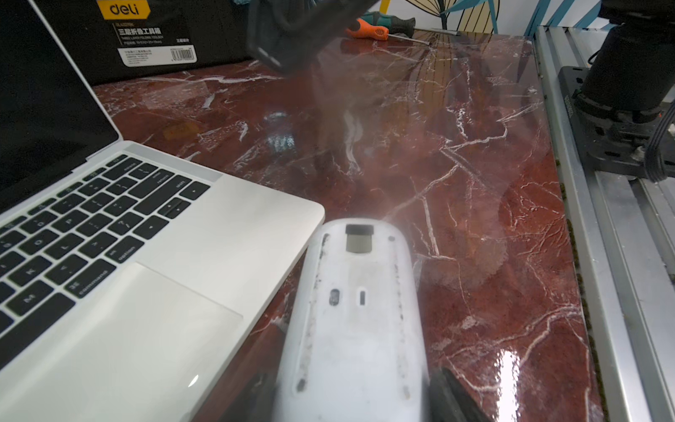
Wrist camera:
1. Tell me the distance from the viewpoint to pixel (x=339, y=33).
9.6 cm
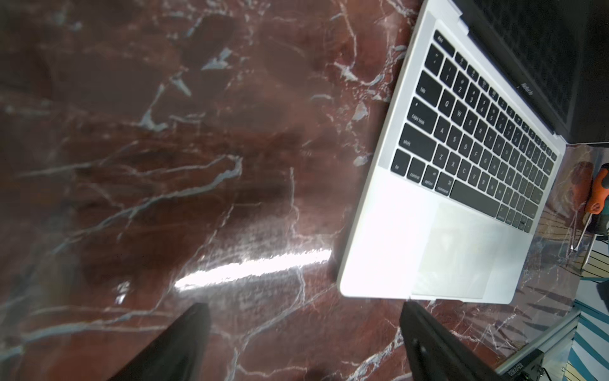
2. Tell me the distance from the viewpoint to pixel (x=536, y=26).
19.2 cm
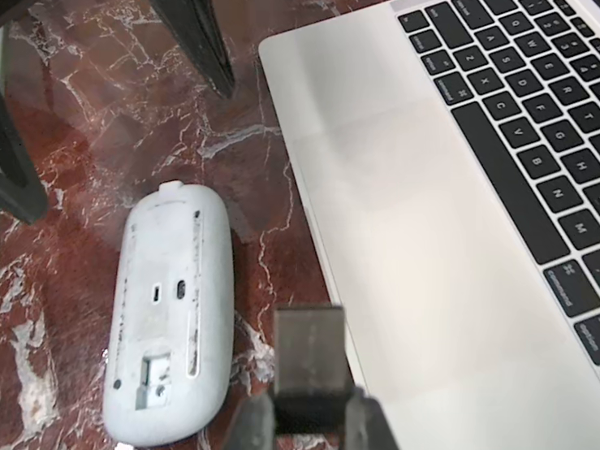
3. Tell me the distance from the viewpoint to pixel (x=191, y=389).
23.6 cm
